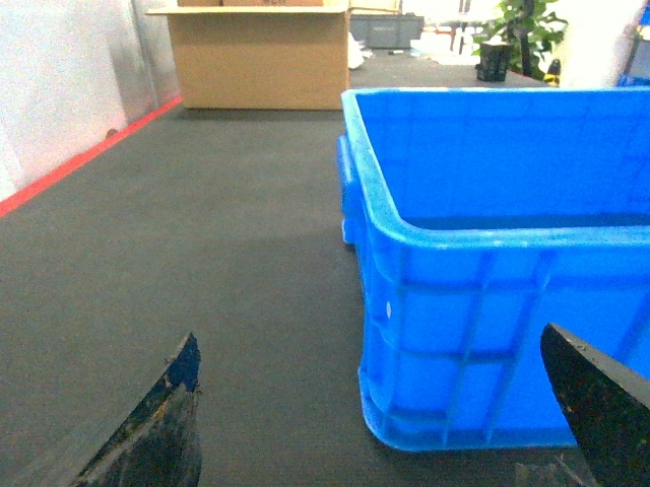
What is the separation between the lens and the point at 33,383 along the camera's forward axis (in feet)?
1.09

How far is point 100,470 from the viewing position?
0.07 m

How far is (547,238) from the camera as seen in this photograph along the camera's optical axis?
0.620ft

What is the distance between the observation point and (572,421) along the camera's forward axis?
0.307ft

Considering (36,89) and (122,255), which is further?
(36,89)

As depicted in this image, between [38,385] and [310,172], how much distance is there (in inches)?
20.52

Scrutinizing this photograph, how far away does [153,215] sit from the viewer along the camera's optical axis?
59.3cm

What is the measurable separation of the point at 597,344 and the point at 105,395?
34.6 cm

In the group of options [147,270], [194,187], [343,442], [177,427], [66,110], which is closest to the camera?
[177,427]

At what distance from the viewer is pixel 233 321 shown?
0.39 meters

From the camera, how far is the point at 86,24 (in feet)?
2.95

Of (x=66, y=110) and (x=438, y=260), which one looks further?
(x=66, y=110)

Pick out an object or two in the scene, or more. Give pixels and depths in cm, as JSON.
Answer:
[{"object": "dark table", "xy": [203, 284], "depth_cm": 44.3}]

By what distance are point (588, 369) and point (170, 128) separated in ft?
3.52

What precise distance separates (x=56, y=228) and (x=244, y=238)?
26.7 centimetres

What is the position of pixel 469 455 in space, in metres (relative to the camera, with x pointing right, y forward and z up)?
(0.092, 0.277, -0.137)

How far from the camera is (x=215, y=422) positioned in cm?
29.9

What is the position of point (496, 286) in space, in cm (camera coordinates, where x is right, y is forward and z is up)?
(8.0, 20.2, -1.6)
